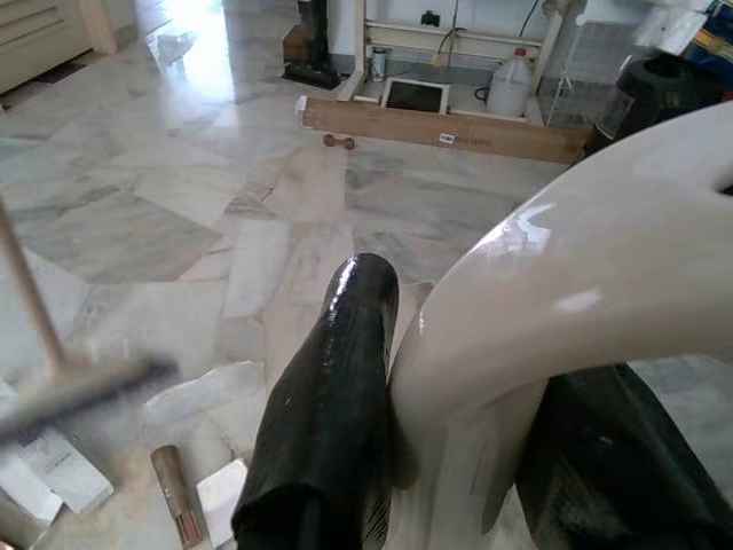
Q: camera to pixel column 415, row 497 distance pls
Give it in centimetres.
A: 7.3 centimetres
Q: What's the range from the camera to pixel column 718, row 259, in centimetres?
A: 6.6 centimetres
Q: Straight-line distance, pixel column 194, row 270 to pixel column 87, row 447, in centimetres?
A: 44.4 centimetres
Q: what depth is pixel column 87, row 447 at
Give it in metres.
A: 0.776 metres
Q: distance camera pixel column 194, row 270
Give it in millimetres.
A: 1104 millimetres
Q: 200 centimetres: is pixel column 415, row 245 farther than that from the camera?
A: No
